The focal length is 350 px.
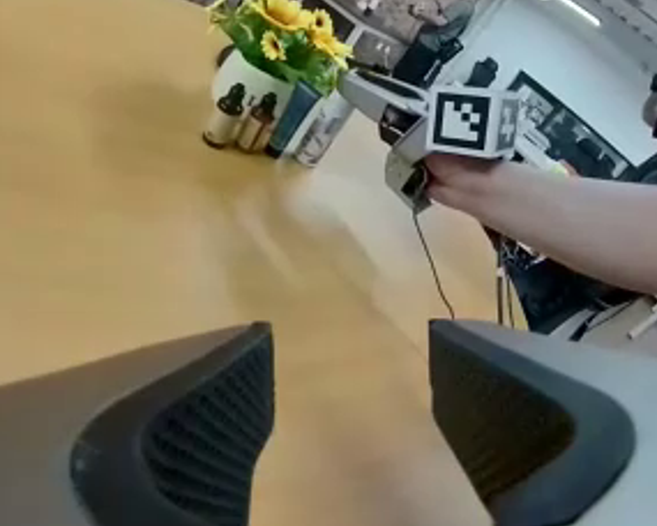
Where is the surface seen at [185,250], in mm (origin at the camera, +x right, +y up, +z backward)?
(-120, 7, -290)

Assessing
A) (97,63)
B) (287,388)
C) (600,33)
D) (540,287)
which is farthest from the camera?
(600,33)

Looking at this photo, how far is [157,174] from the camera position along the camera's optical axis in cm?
31.6

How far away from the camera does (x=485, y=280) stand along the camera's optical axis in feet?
1.764

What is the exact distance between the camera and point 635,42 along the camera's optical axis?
3.118m

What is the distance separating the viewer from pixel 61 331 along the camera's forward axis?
203mm

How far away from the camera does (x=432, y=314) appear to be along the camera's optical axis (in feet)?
1.360

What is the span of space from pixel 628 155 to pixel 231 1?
5455 millimetres

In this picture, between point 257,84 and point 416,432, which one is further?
point 257,84

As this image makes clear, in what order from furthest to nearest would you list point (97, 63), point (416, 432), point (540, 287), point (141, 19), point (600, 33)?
point (600, 33) → point (540, 287) → point (141, 19) → point (97, 63) → point (416, 432)

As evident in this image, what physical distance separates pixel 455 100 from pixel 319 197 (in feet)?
0.708

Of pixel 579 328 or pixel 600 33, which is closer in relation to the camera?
pixel 579 328

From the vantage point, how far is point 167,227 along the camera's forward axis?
0.958ft

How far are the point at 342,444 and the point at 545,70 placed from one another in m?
5.669

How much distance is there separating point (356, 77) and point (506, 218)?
225 millimetres

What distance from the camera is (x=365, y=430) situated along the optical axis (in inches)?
11.10

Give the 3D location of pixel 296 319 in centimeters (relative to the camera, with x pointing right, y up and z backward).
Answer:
(-2.8, -5.0, -31.4)

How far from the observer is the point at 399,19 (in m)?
3.712

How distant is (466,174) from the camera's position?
32.7 cm

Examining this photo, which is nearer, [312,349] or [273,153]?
[312,349]

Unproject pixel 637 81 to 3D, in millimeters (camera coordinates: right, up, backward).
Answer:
(4391, 2195, -3359)

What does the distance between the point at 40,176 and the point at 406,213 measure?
0.471 m

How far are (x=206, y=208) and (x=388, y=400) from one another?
0.784 feet
